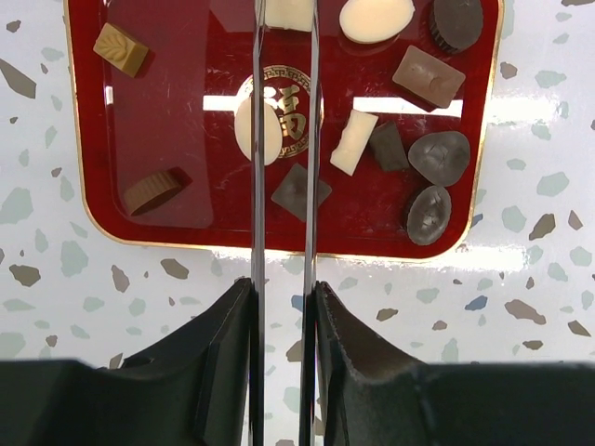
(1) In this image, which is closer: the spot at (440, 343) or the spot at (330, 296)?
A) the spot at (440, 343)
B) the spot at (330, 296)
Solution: B)
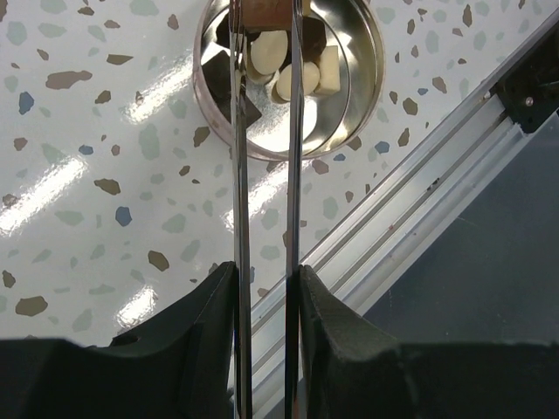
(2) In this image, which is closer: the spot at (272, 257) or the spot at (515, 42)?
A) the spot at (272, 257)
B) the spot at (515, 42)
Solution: A)
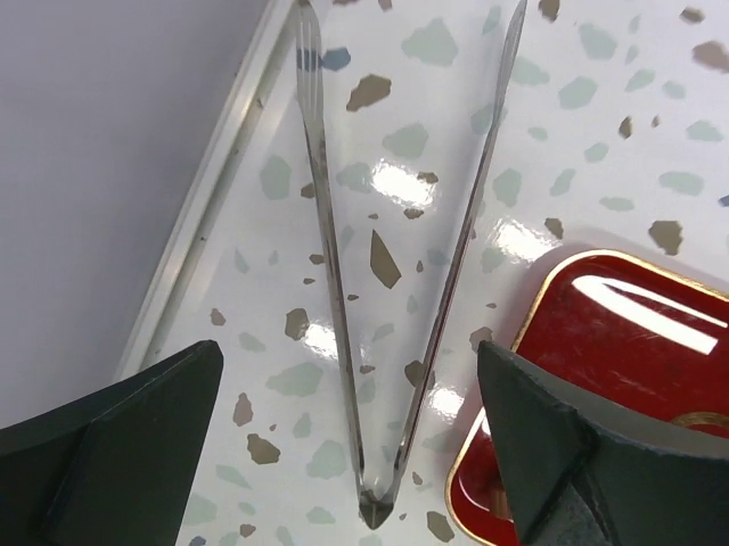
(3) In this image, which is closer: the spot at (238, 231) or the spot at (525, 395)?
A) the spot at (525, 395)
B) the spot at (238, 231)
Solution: A)
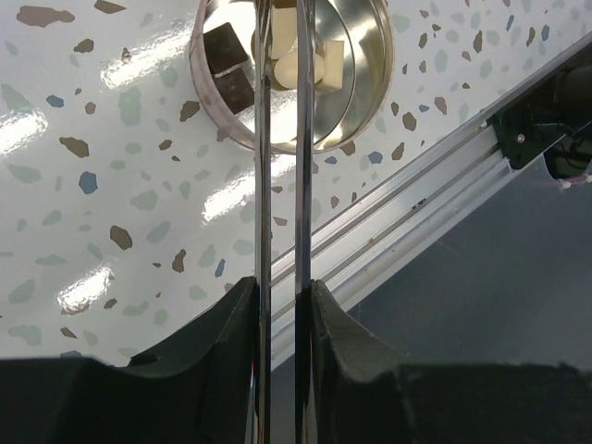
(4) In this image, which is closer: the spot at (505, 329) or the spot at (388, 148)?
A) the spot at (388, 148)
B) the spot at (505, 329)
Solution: A)
